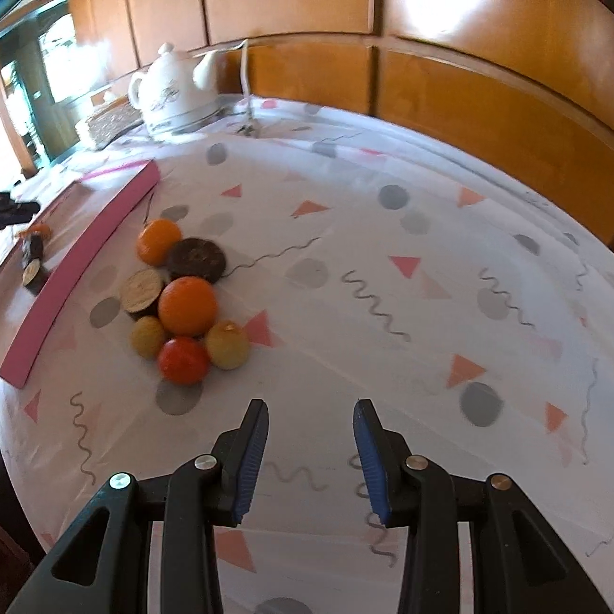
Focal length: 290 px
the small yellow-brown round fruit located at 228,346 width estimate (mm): 25
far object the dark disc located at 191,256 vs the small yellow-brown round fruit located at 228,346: dark disc
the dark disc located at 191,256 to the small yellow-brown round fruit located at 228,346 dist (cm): 8.0
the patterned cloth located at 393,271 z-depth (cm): 21.2
